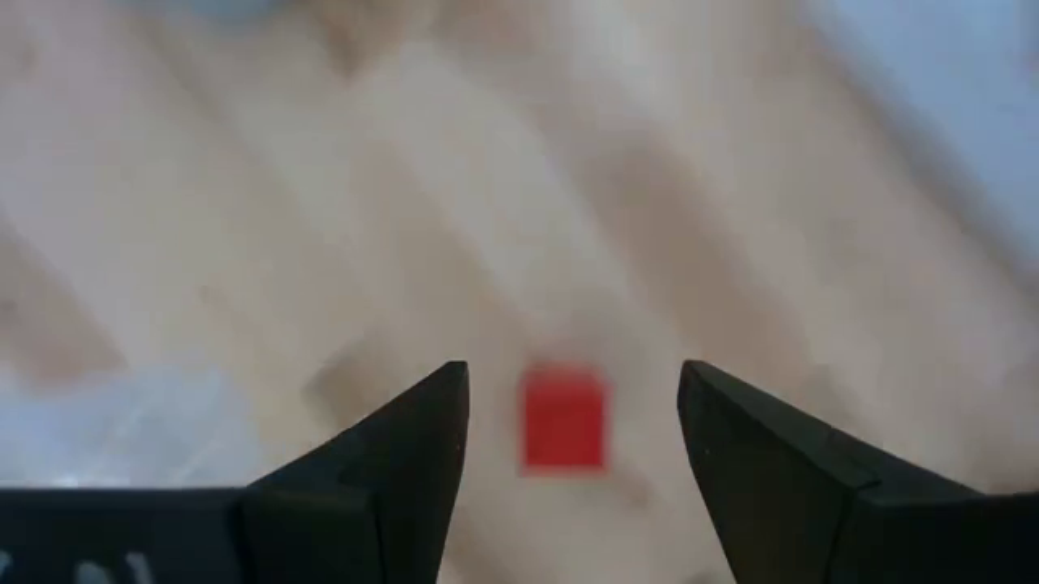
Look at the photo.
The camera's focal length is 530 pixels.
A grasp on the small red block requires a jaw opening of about 2.9cm.
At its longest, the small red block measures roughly 4.1cm.
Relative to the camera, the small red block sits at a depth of 18.0cm.
